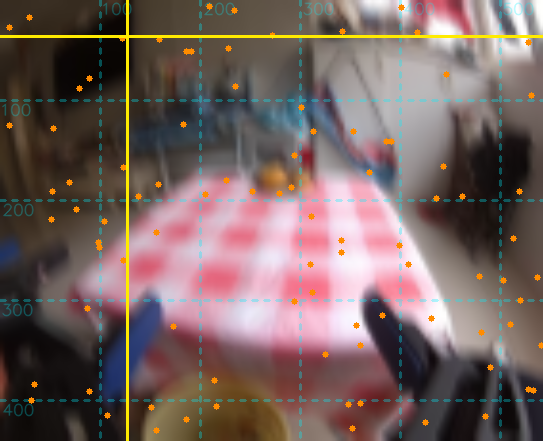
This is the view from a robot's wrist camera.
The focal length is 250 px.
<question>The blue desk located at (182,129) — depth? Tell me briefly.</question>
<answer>The camera is 116.6 cm from the blue desk located at (182,129).</answer>
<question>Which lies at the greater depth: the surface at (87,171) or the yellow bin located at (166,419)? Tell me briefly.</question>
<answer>The surface at (87,171) is deeper.</answer>
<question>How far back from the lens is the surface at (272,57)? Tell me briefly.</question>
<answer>133.0 cm or so.</answer>
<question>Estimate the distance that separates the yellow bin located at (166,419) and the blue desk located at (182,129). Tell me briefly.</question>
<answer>I get 122.5 cm.</answer>
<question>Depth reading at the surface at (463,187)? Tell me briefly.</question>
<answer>Approximately 118.2 cm.</answer>
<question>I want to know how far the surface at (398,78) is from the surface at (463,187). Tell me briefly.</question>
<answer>Estimated: 75.2 cm.</answer>
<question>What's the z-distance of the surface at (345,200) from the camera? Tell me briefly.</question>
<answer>Close to 49.9 cm.</answer>
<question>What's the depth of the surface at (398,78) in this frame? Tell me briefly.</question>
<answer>Its depth is about 106.0 cm.</answer>
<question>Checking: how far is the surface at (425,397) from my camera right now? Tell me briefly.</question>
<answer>That's 4.7 cm.</answer>
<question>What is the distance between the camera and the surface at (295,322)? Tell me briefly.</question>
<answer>The camera is 23.3 cm from the surface at (295,322).</answer>
